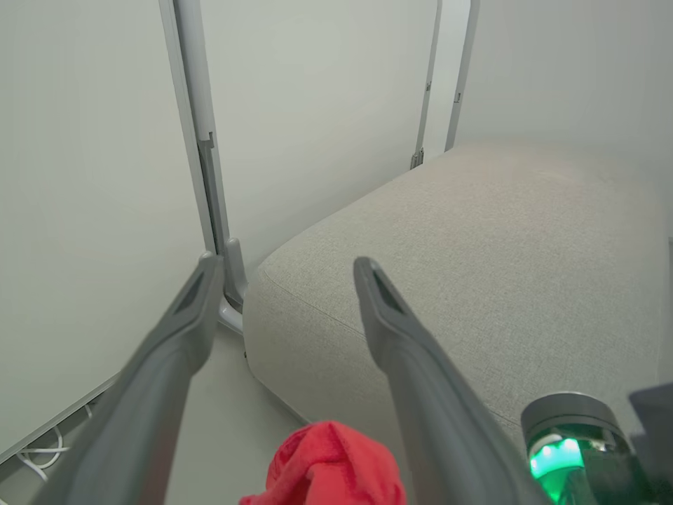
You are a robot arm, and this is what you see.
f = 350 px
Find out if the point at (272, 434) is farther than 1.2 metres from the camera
nope
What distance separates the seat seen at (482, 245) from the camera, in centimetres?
57 centimetres
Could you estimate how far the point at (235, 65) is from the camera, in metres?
0.66 metres
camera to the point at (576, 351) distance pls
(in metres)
0.41 metres
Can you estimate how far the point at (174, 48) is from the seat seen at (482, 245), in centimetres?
62 centimetres
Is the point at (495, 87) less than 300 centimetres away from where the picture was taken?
yep
